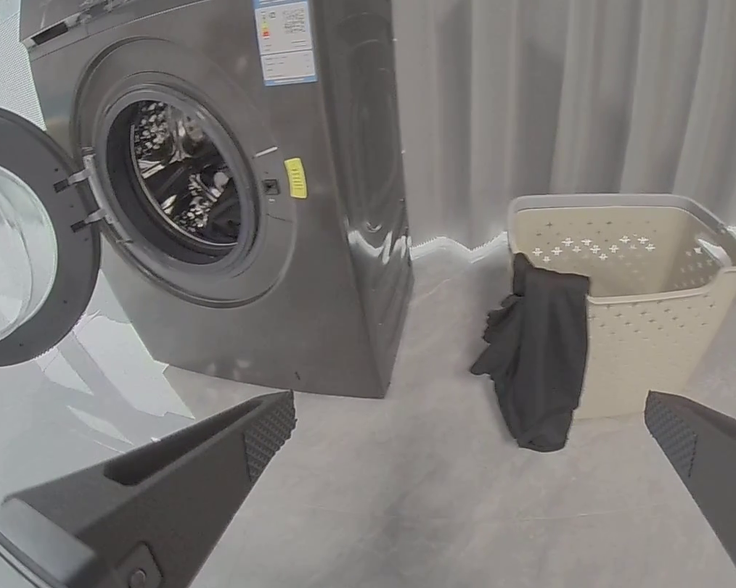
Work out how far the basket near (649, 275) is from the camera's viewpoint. That's 25.5 inches.
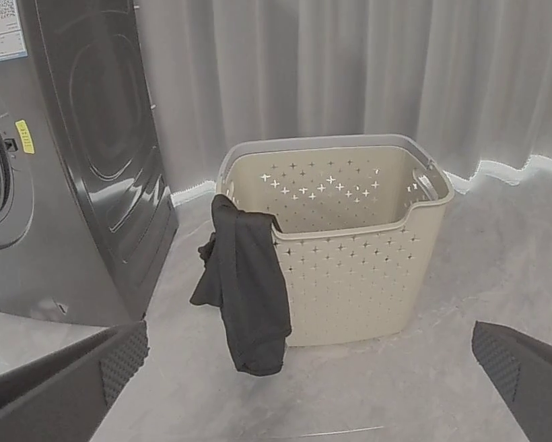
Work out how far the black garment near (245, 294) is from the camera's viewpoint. That's 20.6 inches.
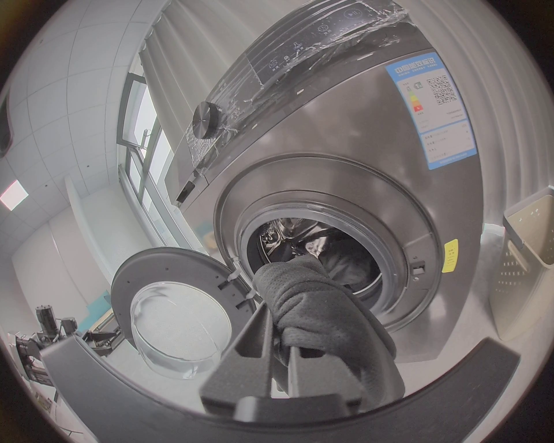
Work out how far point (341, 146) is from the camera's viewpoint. That's 5.6 inches.
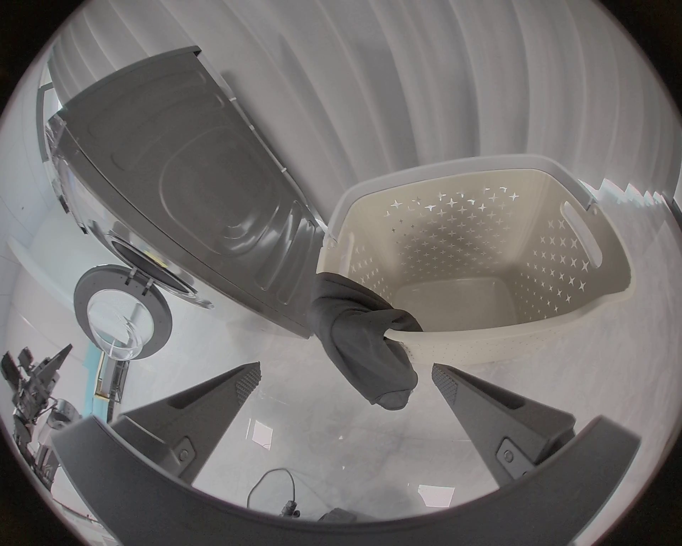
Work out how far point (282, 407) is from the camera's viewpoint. That's 19.0 inches.
